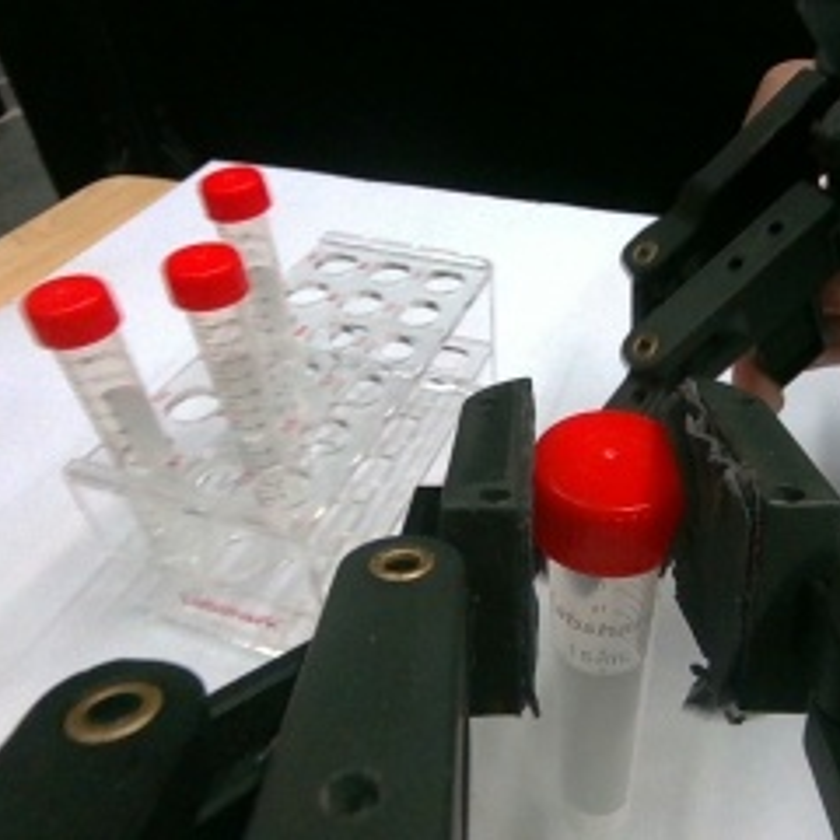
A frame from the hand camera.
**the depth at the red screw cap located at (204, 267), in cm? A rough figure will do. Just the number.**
20

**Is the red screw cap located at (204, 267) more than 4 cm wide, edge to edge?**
no

